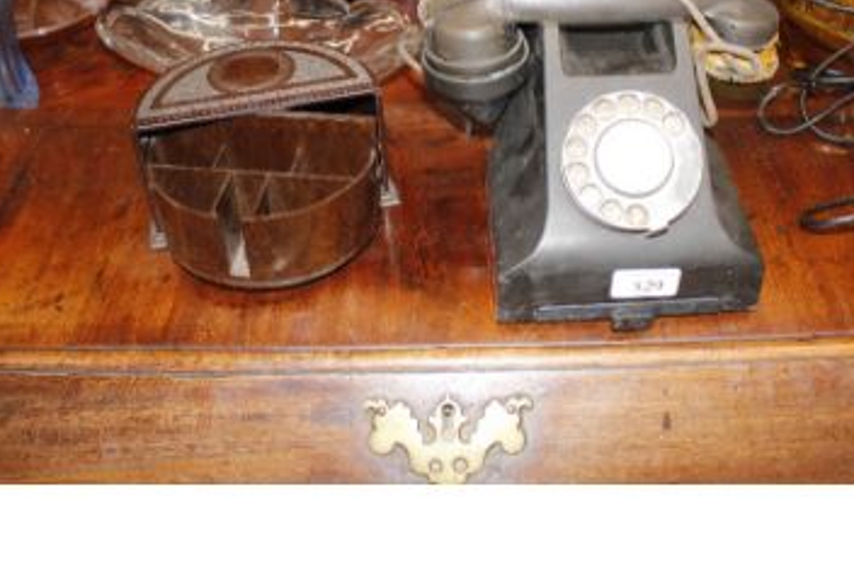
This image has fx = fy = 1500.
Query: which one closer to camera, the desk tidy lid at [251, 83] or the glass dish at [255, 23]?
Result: The desk tidy lid.
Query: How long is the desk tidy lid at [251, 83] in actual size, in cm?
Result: 15.2 cm.
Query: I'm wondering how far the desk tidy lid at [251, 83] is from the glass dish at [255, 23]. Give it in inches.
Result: 9.1 in.
